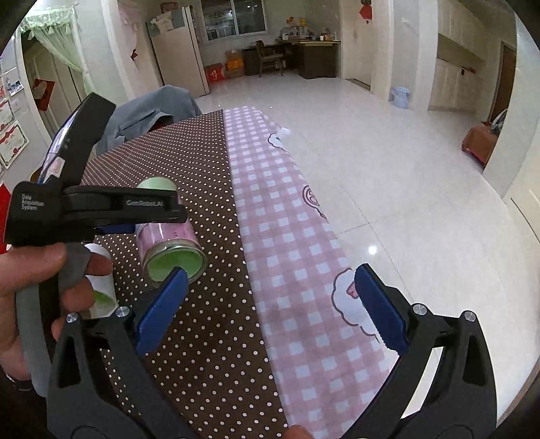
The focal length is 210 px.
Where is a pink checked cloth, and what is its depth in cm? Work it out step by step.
Location: (304, 270)
Edge pixels: (250, 283), (345, 253)
Size in the image = √((345 - 250)² + (283 - 253)²) = 100 px
True size ≈ 10.3 cm
Depth = focal length · true size / size in the image = 210 · 10.3 / 100 = 21.6 cm
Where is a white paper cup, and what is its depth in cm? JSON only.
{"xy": [101, 290], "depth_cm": 15.1}
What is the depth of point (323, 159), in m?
1.523
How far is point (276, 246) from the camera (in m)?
0.227
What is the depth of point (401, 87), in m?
2.053
